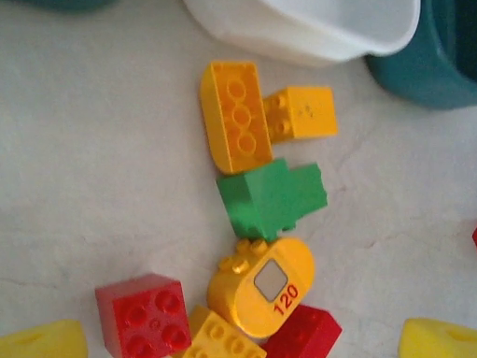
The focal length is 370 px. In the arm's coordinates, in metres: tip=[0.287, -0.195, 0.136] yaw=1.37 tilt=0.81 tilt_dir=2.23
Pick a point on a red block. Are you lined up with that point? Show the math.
Red block: pixel (144, 319)
Spot straight below the gripper: (137, 302)
Gap right in the image: about 0.002 m
Gap up in the image: about -0.007 m
Image right, in the arm's axes = (cos(yaw), sin(yaw)) = (cos(1.37), sin(1.37)) = (0.199, 0.980)
Image up, in the arm's axes = (-sin(yaw), cos(yaw)) = (-0.980, 0.199)
Move = gap right * image right + gap up * image up = 0.002 * (0.199, 0.980) + (-0.007) * (-0.980, 0.199) = (0.007, 0.001) m
Target = tip + move = (0.287, -0.195) + (0.007, 0.001) = (0.294, -0.194) m
Length of the move = sqrt(0.007^2 + 0.001^2) = 0.007 m
Lined up (within 0.02 m)? 0.007 < 0.02, so yes
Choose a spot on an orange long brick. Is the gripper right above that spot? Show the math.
Orange long brick: pixel (237, 115)
Spot straight below the gripper: (137, 302)
Gap right in the image: about 0.062 m
Gap up in the image: about 0.099 m
Image right, in the arm's axes = (cos(yaw), sin(yaw)) = (cos(1.37), sin(1.37)) = (0.199, 0.980)
Image up, in the arm's axes = (-sin(yaw), cos(yaw)) = (-0.980, 0.199)
Move = gap right * image right + gap up * image up = 0.062 * (0.199, 0.980) + 0.099 * (-0.980, 0.199) = (-0.085, 0.080) m
Target = tip + move = (0.287, -0.195) + (-0.085, 0.080) = (0.202, -0.115) m
Length of the move = sqrt((-0.085)^2 + 0.080^2) = 0.117 m
Lined up (within 0.02 m)? 0.117 >= 0.02, so no
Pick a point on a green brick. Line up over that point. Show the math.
Green brick: pixel (273, 197)
Spot straight below the gripper: (137, 302)
Gap right in the image: about 0.079 m
Gap up in the image: about 0.051 m
Image right, in the arm's axes = (cos(yaw), sin(yaw)) = (cos(1.37), sin(1.37)) = (0.199, 0.980)
Image up, in the arm's axes = (-sin(yaw), cos(yaw)) = (-0.980, 0.199)
Move = gap right * image right + gap up * image up = 0.079 * (0.199, 0.980) + 0.051 * (-0.980, 0.199) = (-0.034, 0.088) m
Target = tip + move = (0.287, -0.195) + (-0.034, 0.088) = (0.253, -0.107) m
Length of the move = sqrt((-0.034)^2 + 0.088^2) = 0.094 m
Lined up before the move (within 0.02 m)? 0.094 >= 0.02, so no
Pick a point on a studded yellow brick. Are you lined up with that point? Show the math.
Studded yellow brick: pixel (221, 353)
Spot straight below the gripper: (137, 302)
Gap right in the image: about 0.054 m
Gap up in the image: about -0.034 m
Image right, in the arm's axes = (cos(yaw), sin(yaw)) = (cos(1.37), sin(1.37)) = (0.199, 0.980)
Image up, in the arm's axes = (-sin(yaw), cos(yaw)) = (-0.980, 0.199)
Move = gap right * image right + gap up * image up = 0.054 * (0.199, 0.980) + (-0.034) * (-0.980, 0.199) = (0.044, 0.046) m
Target = tip + move = (0.287, -0.195) + (0.044, 0.046) = (0.331, -0.149) m
Length of the move = sqrt(0.044^2 + 0.046^2) = 0.064 m
Lined up (within 0.02 m)? 0.064 >= 0.02, so no
